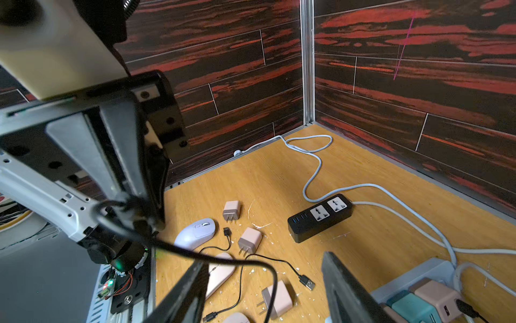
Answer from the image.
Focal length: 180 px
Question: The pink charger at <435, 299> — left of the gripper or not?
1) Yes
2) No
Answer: 2

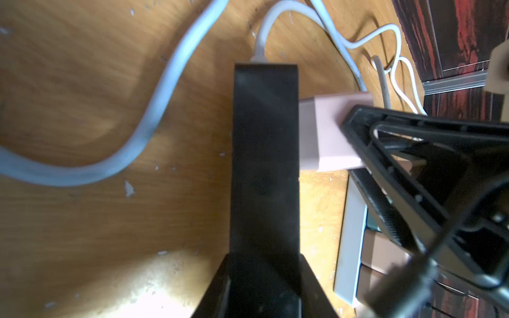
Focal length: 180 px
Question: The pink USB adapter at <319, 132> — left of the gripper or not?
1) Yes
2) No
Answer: 2

